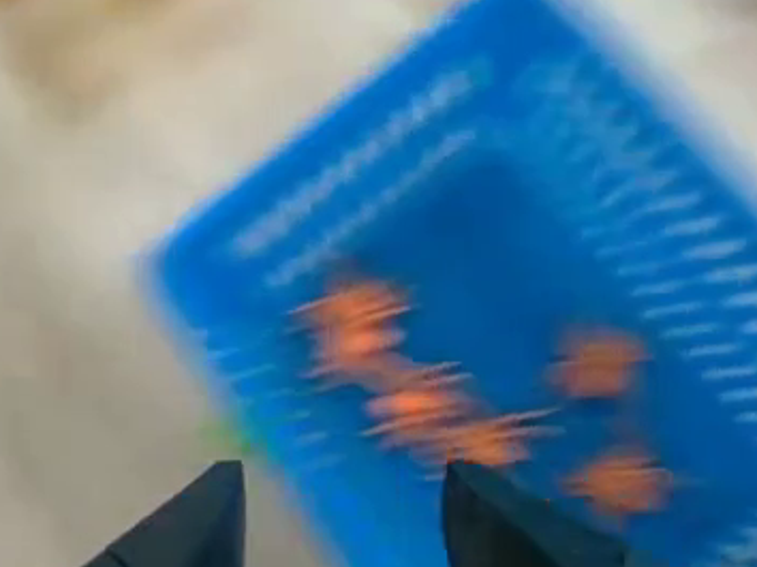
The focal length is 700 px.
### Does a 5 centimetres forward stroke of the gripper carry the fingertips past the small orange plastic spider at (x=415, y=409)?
No.

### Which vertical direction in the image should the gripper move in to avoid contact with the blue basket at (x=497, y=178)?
down

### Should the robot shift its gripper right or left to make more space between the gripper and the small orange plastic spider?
left

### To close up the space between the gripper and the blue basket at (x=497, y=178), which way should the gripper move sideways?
right

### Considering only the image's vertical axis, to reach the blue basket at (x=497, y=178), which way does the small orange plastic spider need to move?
up

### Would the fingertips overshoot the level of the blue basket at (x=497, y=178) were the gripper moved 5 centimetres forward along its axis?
No.

